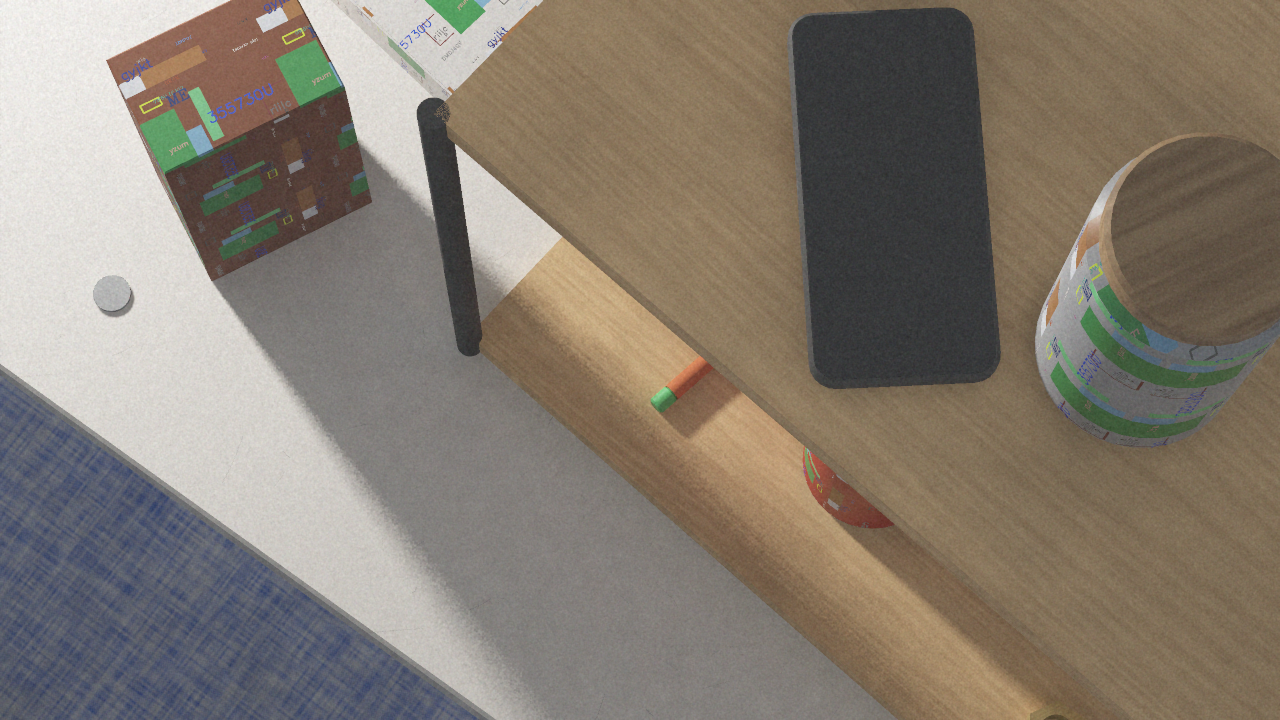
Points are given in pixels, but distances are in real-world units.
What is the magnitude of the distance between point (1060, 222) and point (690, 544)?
1.195 ft

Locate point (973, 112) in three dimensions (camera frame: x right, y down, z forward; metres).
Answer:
(0.127, -0.095, 1.160)

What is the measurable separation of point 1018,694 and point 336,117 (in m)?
0.418

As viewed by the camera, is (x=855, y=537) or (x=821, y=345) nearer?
(x=821, y=345)

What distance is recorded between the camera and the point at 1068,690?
1432mm

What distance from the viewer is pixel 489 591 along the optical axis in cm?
145.7

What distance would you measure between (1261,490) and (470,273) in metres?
0.394

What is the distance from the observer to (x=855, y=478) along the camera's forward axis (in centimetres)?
113.1

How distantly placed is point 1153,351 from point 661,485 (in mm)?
477

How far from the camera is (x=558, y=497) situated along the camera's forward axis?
146.9cm

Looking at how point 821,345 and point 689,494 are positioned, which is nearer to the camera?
point 821,345

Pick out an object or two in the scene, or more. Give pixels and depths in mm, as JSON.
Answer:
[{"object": "box", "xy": [245, 128], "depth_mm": 1339}, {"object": "jar", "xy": [1166, 292], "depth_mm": 993}]

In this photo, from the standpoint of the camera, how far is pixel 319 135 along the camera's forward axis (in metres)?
1.385

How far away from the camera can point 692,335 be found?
114.4cm

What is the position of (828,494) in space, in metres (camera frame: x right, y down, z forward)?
(0.088, 0.063, 1.418)

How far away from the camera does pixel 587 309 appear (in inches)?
58.18

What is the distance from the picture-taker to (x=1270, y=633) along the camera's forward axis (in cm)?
111.7
